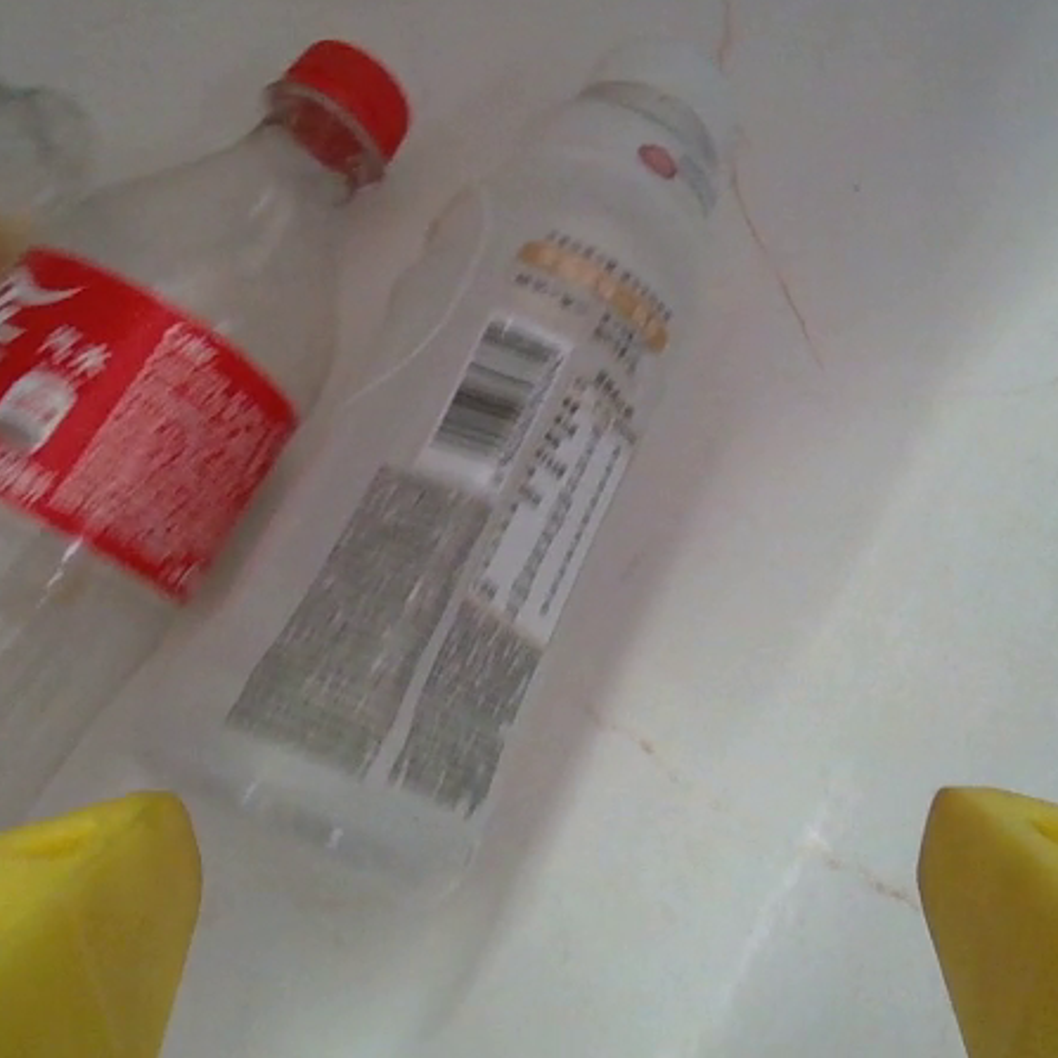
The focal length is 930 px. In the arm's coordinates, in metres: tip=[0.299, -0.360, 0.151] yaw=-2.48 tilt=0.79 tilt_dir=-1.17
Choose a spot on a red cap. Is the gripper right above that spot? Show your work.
Red cap: pixel (334, 69)
Where the gripper would land: (454, 819)
Offset right in the picture ~ -0.028 m
Offset up in the picture ~ 0.158 m
Picture right, in the arm's axes = (cos(yaw), sin(yaw)) = (cos(-2.48), sin(-2.48)) = (-0.789, -0.614)
Picture up, in the arm's axes = (-sin(yaw), cos(yaw)) = (0.614, -0.789)
Move = offset right * picture right + offset up * picture up = -0.028 * (-0.789, -0.614) + 0.158 * (0.614, -0.789) = (0.119, -0.107) m
Target = tip + move = (0.299, -0.360) + (0.119, -0.107) = (0.418, -0.467) m
Length of the move = sqrt(0.119**2 + (-0.107)**2) = 0.160 m
Lined up (within 0.02 m)? 0.160 >= 0.02, so no
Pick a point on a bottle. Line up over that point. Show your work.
Bottle: pixel (13, 552)
Where the gripper would land: (454, 819)
Offset right in the picture ~ -0.076 m
Offset up in the picture ~ 0.044 m
Picture right, in the arm's axes = (cos(yaw), sin(yaw)) = (cos(-2.48), sin(-2.48)) = (-0.789, -0.614)
Picture up, in the arm's axes = (-sin(yaw), cos(yaw)) = (0.614, -0.789)
Move = offset right * picture right + offset up * picture up = -0.076 * (-0.789, -0.614) + 0.044 * (0.614, -0.789) = (0.087, 0.012) m
Target = tip + move = (0.299, -0.360) + (0.087, 0.012) = (0.386, -0.348) m
Length of the move = sqrt(0.087**2 + 0.012**2) = 0.088 m
Lined up to begin with (within 0.02 m)? 0.088 >= 0.02, so no
